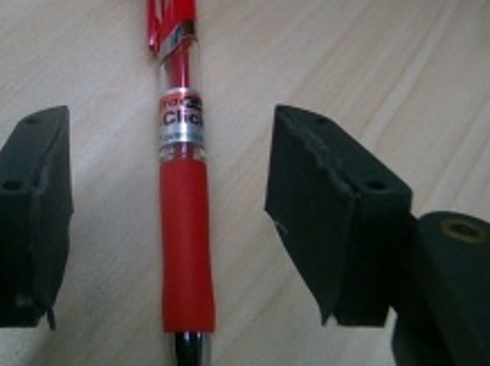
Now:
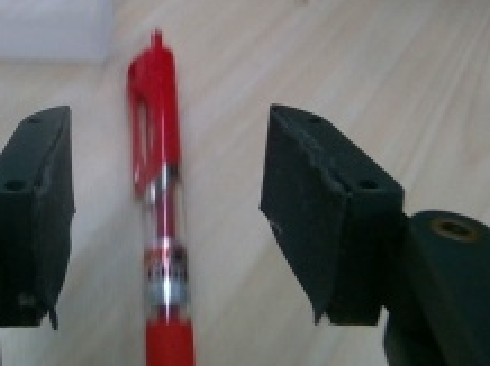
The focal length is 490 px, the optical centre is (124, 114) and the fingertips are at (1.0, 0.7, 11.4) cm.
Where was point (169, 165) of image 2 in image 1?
[185, 23]
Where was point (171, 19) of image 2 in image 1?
out of view
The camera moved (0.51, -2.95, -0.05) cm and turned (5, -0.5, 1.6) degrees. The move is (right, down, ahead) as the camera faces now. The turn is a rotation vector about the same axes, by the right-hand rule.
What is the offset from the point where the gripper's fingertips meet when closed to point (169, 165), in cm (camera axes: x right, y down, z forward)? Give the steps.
Match in image 1: (185, 23)
Lens distortion: small
Corrected for the turn = (185, 23) rotated by (-5, 0.5, -1.6) degrees = (187, 65)
Shift in y = 65 - 165 = -100 px
Pixels from centre = 65 - 114 = -49 px
Depth = (focal length · move down - pixels from centre · move ahead) / shift = (490 · (-2.95) - (-49) · (-0.05)) / (-100) = (-1445.5 - 2.45) / (-100) = -1447.95 / (-100) = 14.5 cm
Right of the camera = (x - centre x) · depth / focal length = (169 - 124) · 14.5 / 490 = 1.3 cm
Down from the camera = (y - centre y) · depth / focal length = (165 - 114) · 14.5 / 490 = 1.5 cm
From the fingertips = (right, down, depth) - fingertips = (1.3, 1.5, 14.5) - (1.0, 0.7, 11.4) = (0.3, 0.8, 3.1) cm
Is that point where the fingertips would close? no
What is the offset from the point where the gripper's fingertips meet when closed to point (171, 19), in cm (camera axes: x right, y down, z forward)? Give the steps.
Match in image 1: out of view, so can't triangulate
Depth by eye ≈ 18.8 cm
Right of the camera = (x - centre x) · depth / focal length = (171 - 124) · 18.8 / 490 = 1.8 cm
Down from the camera = (y - centre y) · depth / focal length = (19 - 114) · 18.8 / 490 = -3.6 cm
From the fingertips = (right, down, depth) - fingertips = (1.8, -3.6, 18.8) - (1.0, 0.7, 11.4) = (0.8, -4.3, 7.4) cm
Is that point where the fingertips would close? no
